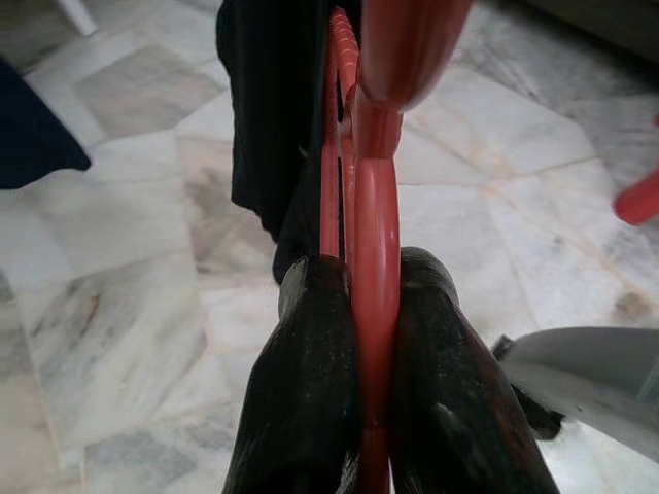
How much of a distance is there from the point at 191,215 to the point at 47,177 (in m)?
0.338

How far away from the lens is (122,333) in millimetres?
798

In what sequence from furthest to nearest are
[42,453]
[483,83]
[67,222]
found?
1. [483,83]
2. [67,222]
3. [42,453]

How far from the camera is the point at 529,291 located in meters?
0.845

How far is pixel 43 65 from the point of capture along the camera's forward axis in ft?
3.322

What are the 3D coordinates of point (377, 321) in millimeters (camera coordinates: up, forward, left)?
(-13, 68, -7)

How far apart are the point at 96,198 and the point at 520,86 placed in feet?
3.426

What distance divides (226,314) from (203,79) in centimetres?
58.3

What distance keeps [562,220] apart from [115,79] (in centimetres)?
109.2

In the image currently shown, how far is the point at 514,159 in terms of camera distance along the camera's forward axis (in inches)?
38.06

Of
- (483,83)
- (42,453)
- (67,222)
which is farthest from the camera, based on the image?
(483,83)

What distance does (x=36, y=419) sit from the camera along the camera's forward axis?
739 millimetres

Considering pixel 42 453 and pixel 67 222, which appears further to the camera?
pixel 67 222

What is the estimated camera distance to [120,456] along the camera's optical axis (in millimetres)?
717

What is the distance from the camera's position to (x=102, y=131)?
0.950 metres

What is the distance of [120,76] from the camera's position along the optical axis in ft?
3.295

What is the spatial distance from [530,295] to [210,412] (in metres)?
0.660

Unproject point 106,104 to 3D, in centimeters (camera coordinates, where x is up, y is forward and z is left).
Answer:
(33.3, 97.5, 54.0)

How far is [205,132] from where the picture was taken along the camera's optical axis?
956 millimetres

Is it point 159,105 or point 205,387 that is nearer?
point 205,387

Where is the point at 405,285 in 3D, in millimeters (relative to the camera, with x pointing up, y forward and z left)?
(-7, 74, -13)

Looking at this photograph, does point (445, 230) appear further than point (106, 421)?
Yes
